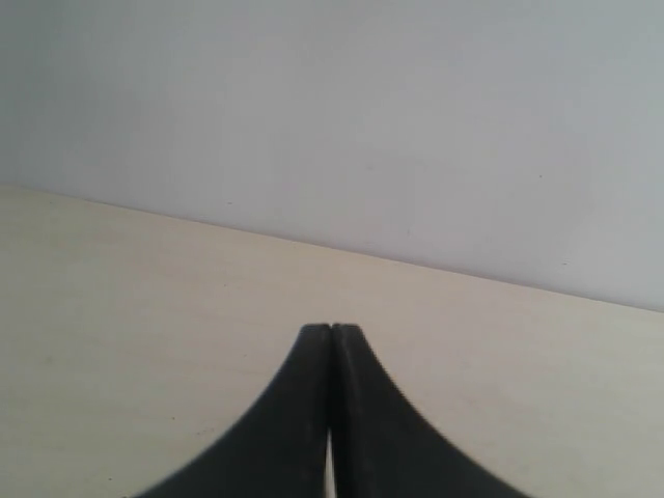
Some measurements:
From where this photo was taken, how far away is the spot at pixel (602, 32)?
It's about 0.621 meters away.

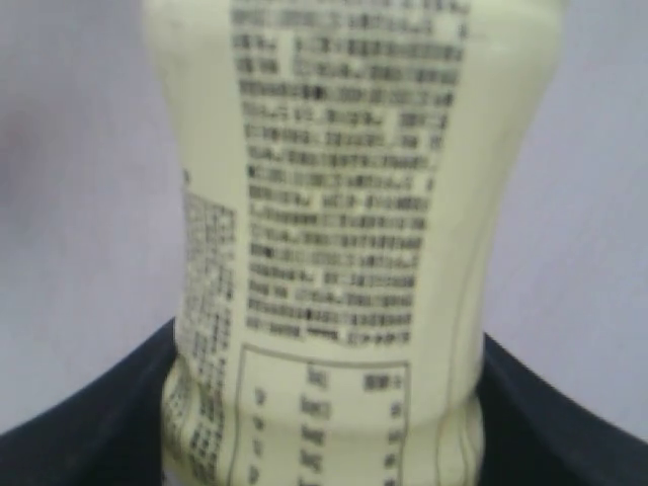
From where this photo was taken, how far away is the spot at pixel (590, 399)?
It's about 0.225 meters away.

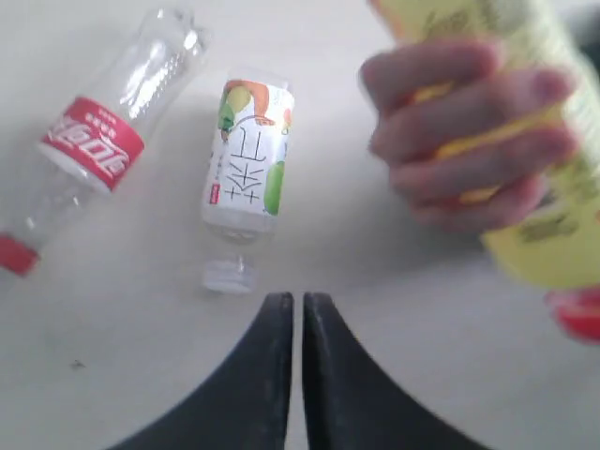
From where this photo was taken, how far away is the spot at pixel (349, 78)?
It's about 0.475 meters away.

